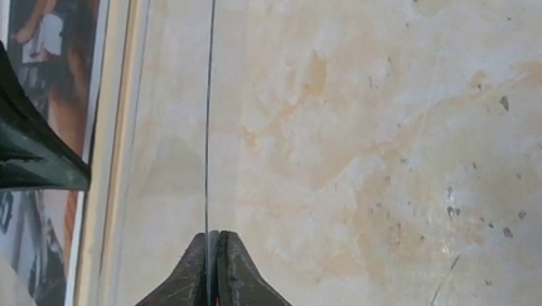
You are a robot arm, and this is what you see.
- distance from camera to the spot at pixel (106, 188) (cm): 39.5
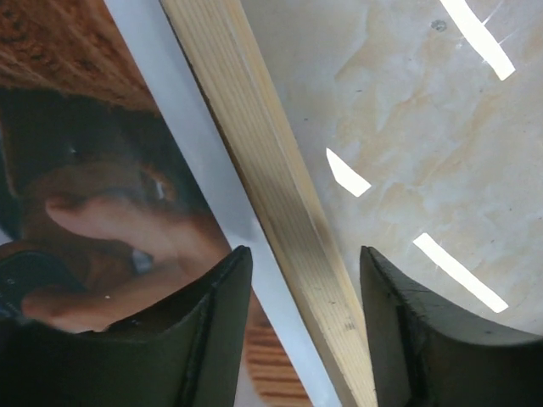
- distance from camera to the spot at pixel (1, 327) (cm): 3.7
